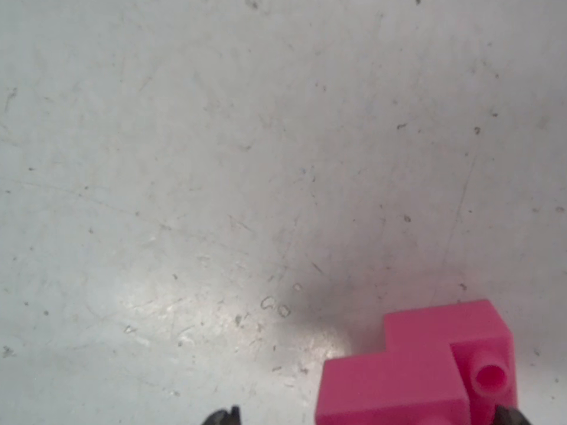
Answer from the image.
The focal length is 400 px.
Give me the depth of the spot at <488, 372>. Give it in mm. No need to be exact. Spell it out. eighty-six millimetres
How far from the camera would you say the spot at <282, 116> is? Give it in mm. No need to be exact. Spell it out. one hundred eight millimetres
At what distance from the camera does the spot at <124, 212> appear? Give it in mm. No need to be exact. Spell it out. one hundred twenty-three millimetres
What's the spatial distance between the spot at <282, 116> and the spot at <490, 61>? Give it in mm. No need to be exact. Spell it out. fifty-seven millimetres
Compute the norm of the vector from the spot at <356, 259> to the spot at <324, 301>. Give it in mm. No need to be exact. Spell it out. fifteen millimetres
